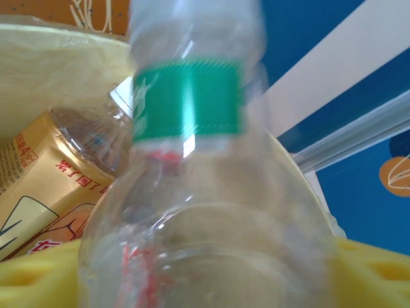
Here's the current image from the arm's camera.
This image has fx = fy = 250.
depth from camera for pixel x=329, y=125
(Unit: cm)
40.5 cm
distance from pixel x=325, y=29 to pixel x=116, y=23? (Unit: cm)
17.7 cm
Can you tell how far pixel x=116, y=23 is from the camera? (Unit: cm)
17.9 cm
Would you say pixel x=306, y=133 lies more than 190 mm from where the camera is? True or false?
true
